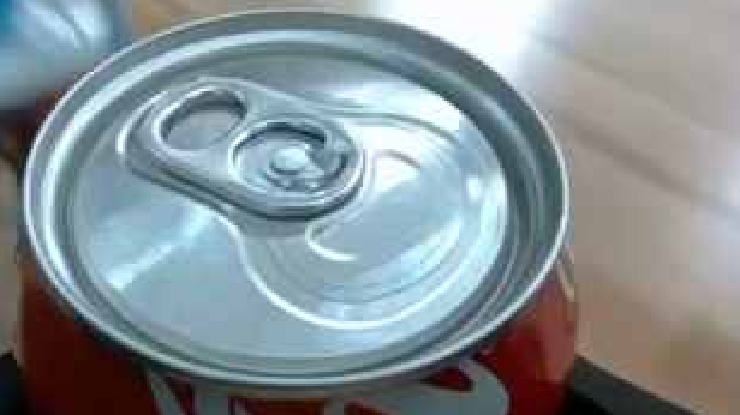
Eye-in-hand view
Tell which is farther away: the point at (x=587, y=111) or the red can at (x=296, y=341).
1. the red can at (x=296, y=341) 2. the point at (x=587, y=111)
2. the point at (x=587, y=111)
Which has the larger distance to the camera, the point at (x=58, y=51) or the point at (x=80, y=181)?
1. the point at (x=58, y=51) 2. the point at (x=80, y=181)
1. the point at (x=58, y=51)
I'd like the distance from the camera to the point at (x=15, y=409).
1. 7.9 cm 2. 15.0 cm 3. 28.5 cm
1. 7.9 cm
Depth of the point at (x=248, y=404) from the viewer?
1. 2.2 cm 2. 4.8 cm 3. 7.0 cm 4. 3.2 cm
3. 7.0 cm
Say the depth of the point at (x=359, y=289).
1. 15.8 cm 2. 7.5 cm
2. 7.5 cm
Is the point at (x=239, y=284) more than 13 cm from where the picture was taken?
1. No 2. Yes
1. No
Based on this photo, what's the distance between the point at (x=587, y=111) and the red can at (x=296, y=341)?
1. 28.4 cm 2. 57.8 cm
1. 28.4 cm
